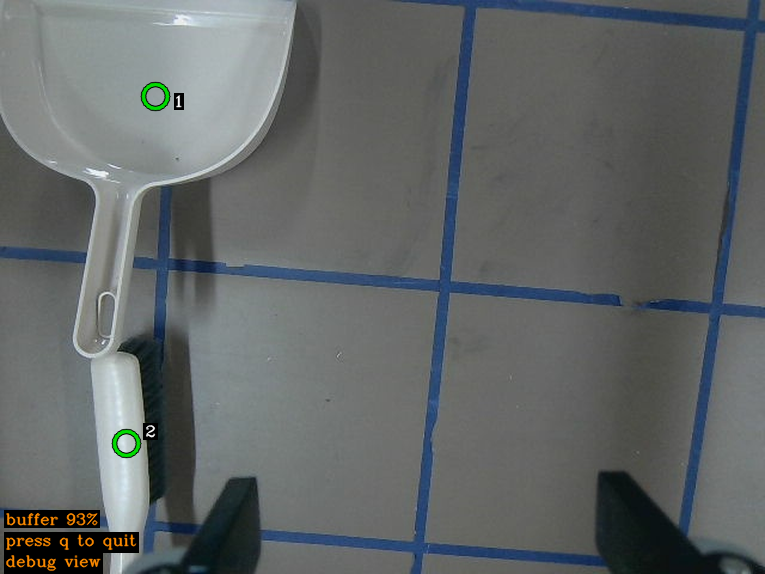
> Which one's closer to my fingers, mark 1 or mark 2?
Mark 2
